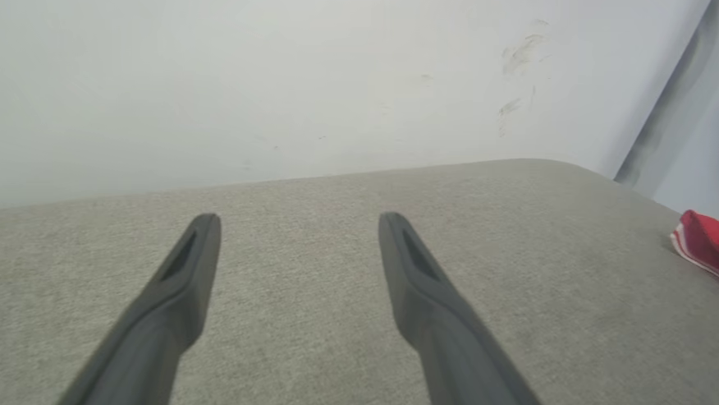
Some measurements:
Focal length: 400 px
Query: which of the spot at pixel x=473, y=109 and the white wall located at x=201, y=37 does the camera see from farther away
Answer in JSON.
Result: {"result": "spot at pixel x=473, y=109"}
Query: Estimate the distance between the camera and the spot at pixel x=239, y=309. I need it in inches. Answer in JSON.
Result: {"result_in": 8.9}
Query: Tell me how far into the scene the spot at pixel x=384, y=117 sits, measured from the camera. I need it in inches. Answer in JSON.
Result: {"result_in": 24.3}
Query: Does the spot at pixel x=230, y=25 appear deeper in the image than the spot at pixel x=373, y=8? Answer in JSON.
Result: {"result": false}
